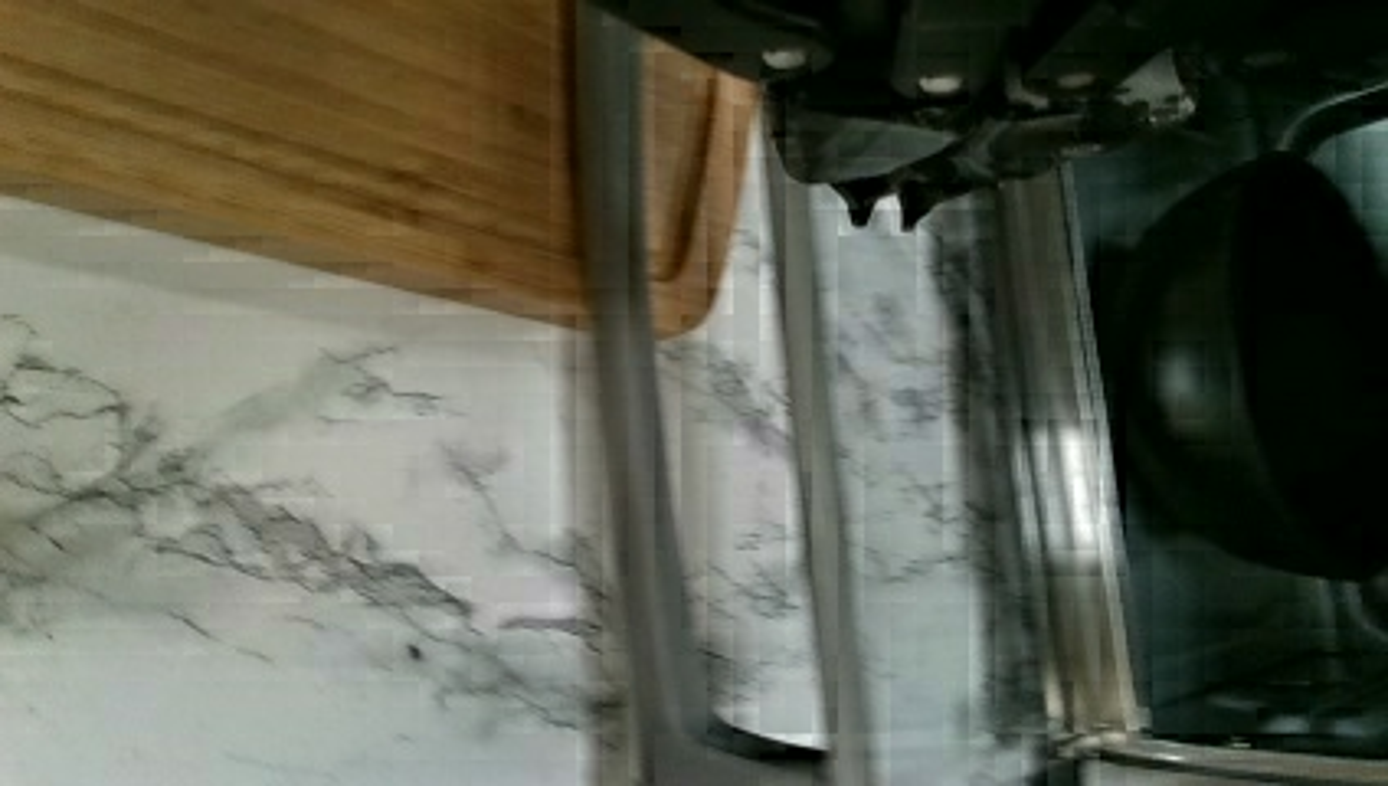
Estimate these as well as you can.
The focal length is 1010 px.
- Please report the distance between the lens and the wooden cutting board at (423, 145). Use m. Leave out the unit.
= 0.261
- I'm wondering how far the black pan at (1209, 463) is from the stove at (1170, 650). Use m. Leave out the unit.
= 0.086
